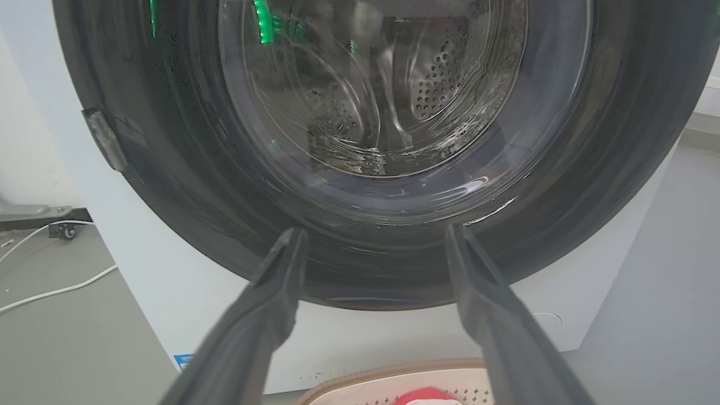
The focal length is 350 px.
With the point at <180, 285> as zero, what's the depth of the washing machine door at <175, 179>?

about -99 mm

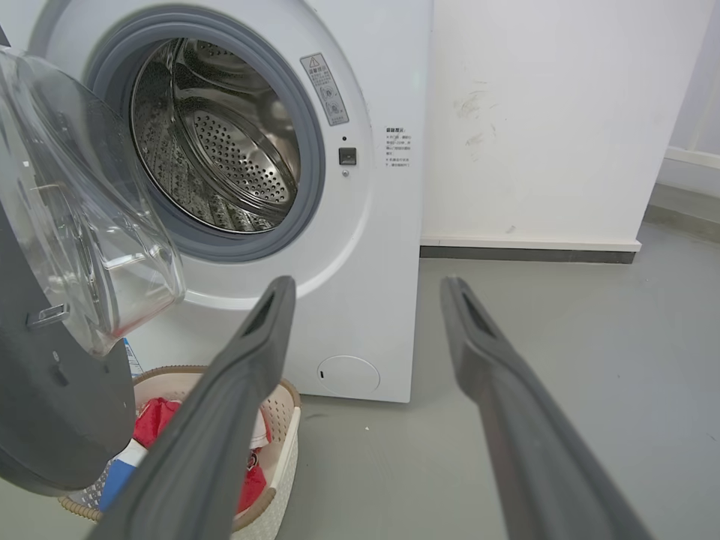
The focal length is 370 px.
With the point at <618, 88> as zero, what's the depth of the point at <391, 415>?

about -185 mm

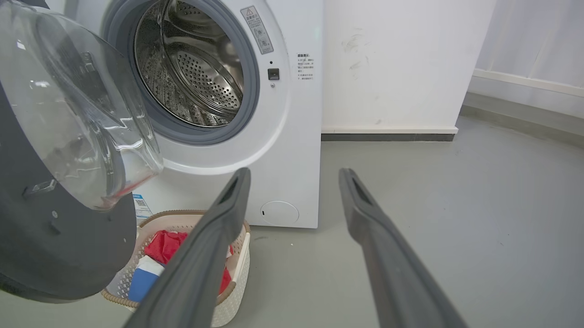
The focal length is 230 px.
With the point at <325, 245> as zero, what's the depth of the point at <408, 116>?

about 394 mm

